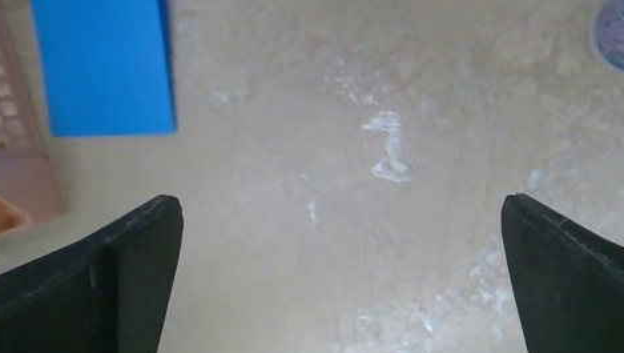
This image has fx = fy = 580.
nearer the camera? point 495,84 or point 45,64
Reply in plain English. It's point 495,84.
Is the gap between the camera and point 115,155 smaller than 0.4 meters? nope
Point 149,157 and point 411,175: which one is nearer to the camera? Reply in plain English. Point 411,175 is closer to the camera.
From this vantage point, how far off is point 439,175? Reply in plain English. The camera is 0.461 meters from point 439,175.
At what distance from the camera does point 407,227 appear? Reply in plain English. Estimated at 0.479 meters.
